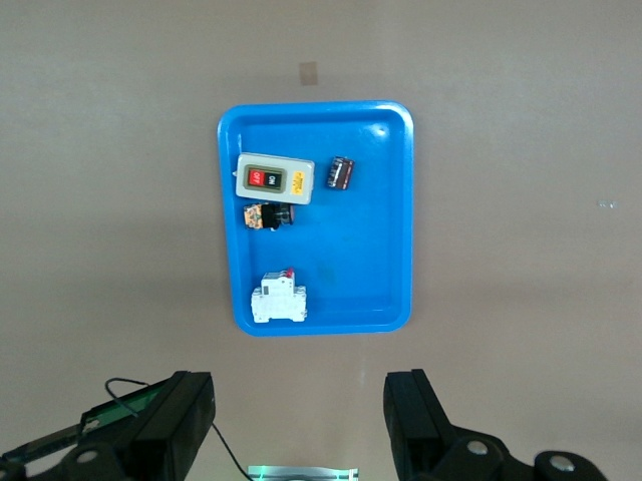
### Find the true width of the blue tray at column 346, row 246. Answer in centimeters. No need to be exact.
26

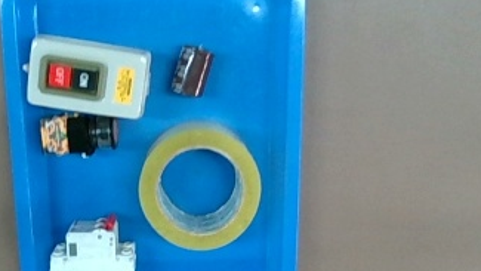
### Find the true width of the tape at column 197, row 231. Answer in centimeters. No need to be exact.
11

